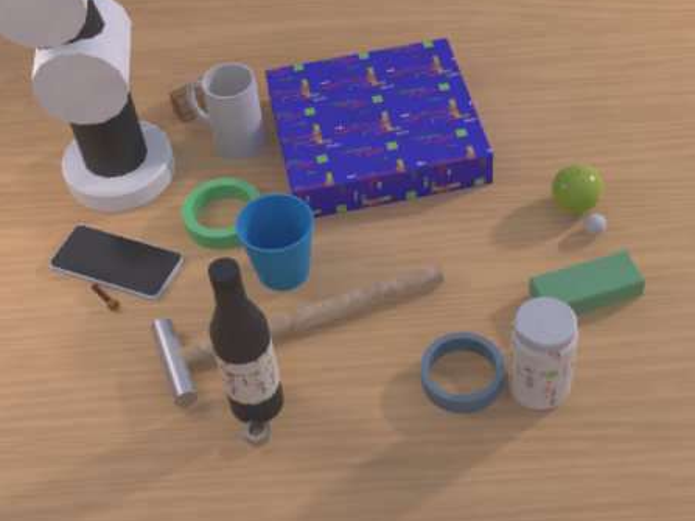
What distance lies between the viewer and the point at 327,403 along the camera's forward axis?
4.094 ft

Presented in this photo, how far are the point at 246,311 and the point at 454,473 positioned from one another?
0.922ft

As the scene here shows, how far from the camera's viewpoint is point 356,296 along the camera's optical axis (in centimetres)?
130.9

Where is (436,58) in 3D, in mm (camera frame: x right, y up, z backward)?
(120, 273, -1525)

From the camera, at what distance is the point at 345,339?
1302mm

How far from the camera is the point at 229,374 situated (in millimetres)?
1169

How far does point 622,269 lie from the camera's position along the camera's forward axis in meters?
1.30

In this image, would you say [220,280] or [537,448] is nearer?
[220,280]

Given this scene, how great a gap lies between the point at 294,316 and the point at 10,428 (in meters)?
0.34

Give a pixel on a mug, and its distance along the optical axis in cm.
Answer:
(230,114), 144.0 cm

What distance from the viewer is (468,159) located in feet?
4.59

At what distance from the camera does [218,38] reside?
167.0 centimetres

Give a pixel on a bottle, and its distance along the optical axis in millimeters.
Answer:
(243, 347), 1131 millimeters

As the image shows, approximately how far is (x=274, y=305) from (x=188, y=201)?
0.626 ft

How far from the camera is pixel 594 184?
136.1cm

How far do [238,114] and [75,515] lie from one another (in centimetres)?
54.0

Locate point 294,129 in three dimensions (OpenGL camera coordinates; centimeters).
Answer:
(-6.8, 16.7, -145.6)

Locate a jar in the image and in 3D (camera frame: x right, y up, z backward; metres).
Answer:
(541, 352), at (0.197, -0.093, -1.139)
